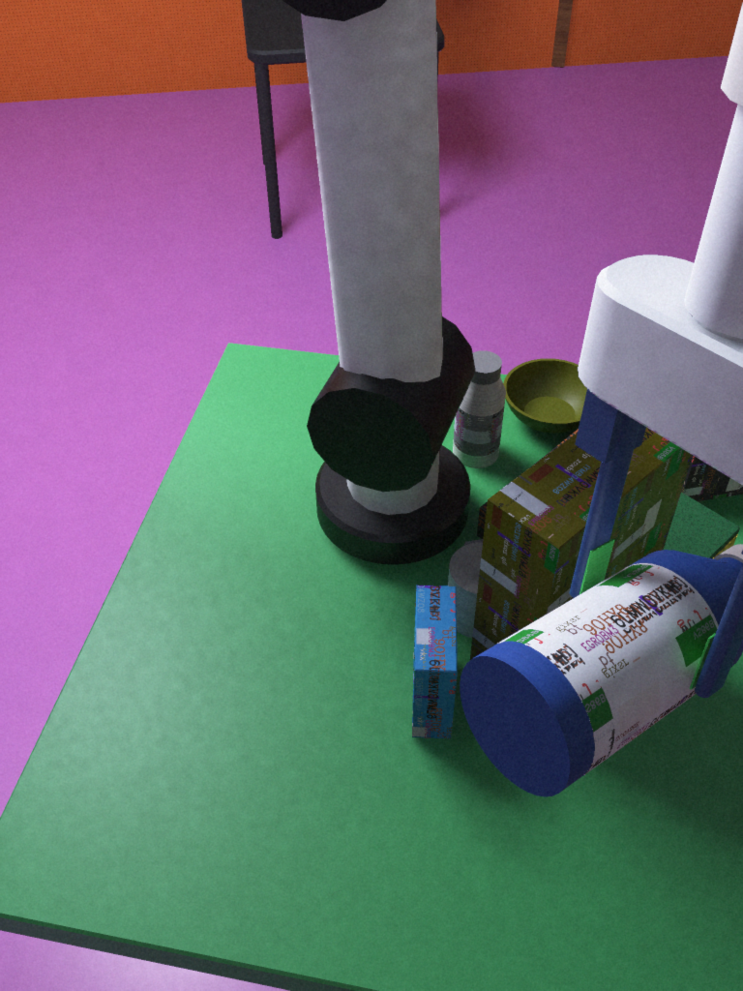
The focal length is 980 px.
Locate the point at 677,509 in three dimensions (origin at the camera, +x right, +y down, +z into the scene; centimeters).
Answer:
(24.9, 1.1, 80.0)

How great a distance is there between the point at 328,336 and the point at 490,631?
157.2 centimetres

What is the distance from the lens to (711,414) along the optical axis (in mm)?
357

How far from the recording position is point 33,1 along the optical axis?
281.4 centimetres

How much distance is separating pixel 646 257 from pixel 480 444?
0.476 meters

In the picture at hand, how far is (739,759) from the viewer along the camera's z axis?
0.690m

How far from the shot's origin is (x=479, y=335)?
217.6 cm

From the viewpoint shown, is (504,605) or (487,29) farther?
(487,29)

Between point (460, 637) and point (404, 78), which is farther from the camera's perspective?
point (460, 637)

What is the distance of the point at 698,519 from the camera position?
2.599ft

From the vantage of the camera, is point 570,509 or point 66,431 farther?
point 66,431

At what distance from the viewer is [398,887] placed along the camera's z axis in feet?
2.064

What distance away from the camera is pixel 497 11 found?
3002mm

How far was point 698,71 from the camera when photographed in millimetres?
3120

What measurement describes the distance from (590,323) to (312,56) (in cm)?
27.8

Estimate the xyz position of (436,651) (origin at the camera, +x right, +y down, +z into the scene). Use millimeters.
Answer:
(43, 104, 652)

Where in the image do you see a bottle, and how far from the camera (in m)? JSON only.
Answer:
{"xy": [481, 414], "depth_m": 0.847}

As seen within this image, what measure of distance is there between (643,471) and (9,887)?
483 millimetres
